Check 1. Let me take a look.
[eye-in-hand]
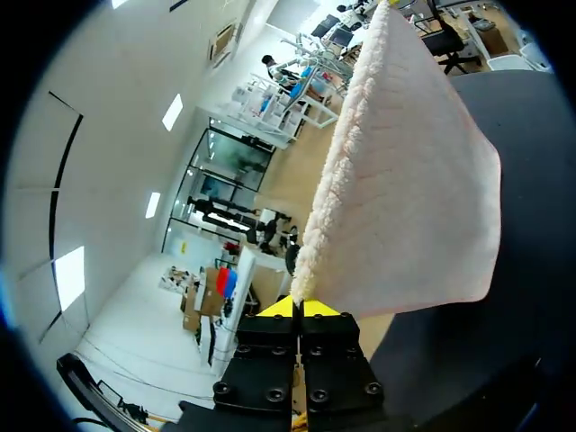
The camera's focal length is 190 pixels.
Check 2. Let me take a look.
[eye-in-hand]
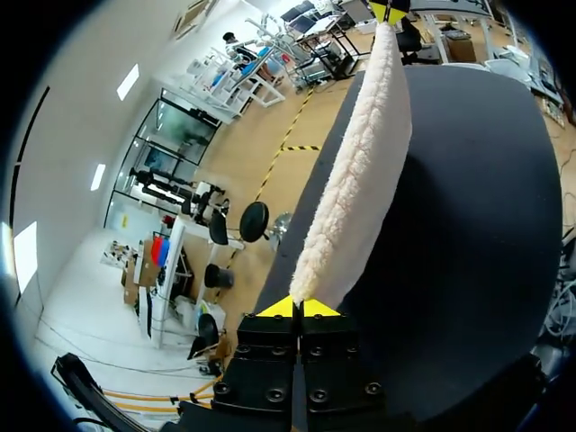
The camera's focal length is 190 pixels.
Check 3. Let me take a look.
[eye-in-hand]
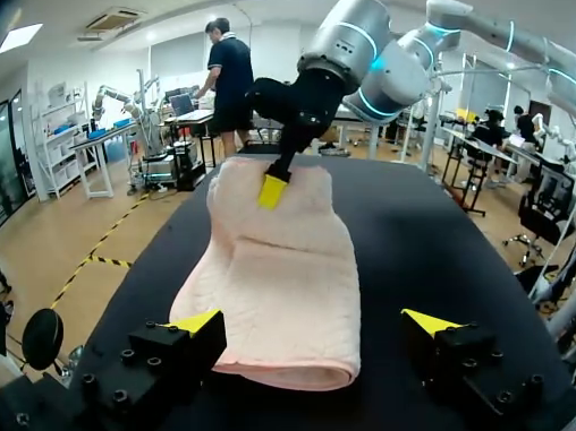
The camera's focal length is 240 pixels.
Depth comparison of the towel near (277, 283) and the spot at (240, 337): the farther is the towel near (277, 283).
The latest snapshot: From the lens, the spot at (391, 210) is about 48 cm away.
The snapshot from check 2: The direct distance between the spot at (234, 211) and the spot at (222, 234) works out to 109 cm.
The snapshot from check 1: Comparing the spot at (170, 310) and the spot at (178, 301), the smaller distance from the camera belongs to the spot at (170, 310).
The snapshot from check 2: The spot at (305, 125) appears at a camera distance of 190 cm.
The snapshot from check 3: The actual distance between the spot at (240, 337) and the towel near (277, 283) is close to 8 cm.
